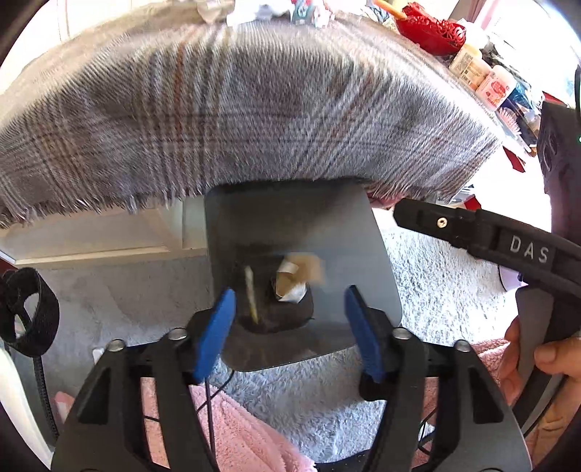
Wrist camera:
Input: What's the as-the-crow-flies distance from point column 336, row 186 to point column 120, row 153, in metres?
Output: 0.227 meters or so.
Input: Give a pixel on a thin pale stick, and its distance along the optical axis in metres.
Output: column 251, row 294, 0.192 meters
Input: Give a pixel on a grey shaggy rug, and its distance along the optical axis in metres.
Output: column 435, row 261, 0.549 meters
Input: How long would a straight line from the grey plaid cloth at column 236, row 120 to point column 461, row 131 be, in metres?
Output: I get 0.231 meters.
